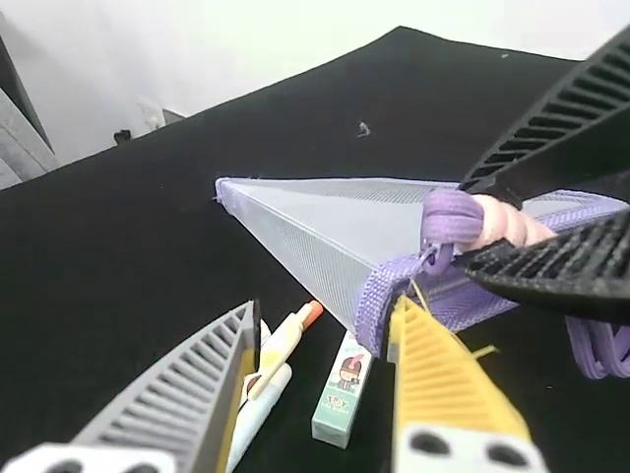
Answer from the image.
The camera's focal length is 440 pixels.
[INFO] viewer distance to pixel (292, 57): 98.2 centimeters
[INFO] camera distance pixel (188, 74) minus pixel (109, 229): 92.3 centimeters
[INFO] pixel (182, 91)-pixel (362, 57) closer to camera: Pixel (362, 57)
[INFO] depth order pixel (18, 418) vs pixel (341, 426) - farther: Pixel (18, 418)
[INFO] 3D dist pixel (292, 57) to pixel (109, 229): 73.9 centimeters
